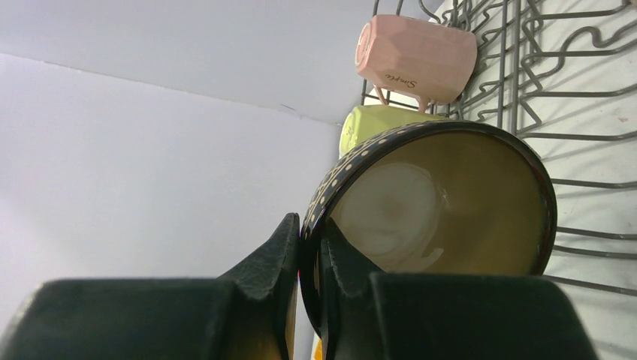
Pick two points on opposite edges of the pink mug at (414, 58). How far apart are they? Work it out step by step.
Real span ~ 7.7 cm
Opposite edges: (407, 95), (423, 21)
Span in the image = sqrt((423 - 407)**2 + (95 - 21)**2) = 76 px
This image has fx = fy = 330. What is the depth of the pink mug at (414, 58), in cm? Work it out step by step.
Depth = focal length * real span / span in the image = 330 * 7.7 / 76 = 33.4 cm
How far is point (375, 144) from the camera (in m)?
0.119
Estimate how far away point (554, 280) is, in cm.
21.1
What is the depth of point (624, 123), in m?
0.191
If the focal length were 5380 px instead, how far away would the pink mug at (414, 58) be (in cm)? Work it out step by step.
Depth = focal length * real span / span in the image = 5380 * 7.7 / 76 = 545.1 cm
